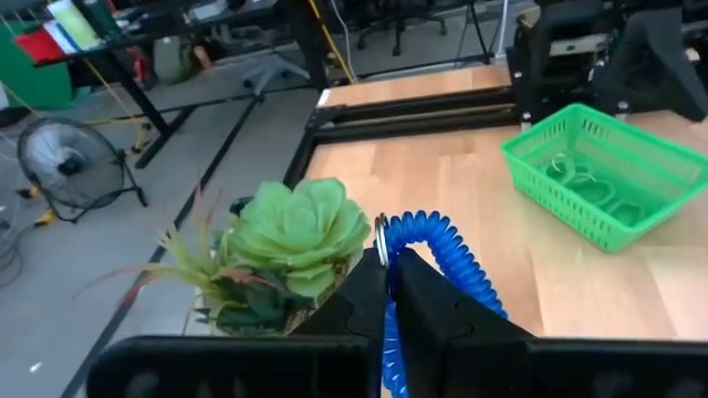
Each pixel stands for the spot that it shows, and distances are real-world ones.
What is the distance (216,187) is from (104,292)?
76.3 cm

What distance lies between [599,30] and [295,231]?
26.6cm

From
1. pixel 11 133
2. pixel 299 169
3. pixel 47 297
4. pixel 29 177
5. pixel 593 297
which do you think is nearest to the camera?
pixel 593 297

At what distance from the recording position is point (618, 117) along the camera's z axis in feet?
1.427

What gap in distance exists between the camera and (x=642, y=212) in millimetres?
343

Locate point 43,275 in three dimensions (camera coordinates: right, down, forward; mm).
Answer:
(-1734, 407, 1961)

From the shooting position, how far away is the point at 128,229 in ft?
6.716

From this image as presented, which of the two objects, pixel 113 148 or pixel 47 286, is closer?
pixel 47 286

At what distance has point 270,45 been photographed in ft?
9.969

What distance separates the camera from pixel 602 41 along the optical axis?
0.269m

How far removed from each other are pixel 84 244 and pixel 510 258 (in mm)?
2443

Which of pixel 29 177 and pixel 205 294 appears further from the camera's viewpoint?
pixel 29 177

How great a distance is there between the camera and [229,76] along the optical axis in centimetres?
325.3

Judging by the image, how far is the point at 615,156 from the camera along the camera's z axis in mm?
379

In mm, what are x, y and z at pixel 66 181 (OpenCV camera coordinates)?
(-1726, -122, 2108)

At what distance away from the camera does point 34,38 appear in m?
1.939

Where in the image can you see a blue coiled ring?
(449, 257)

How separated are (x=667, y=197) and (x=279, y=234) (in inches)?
14.53
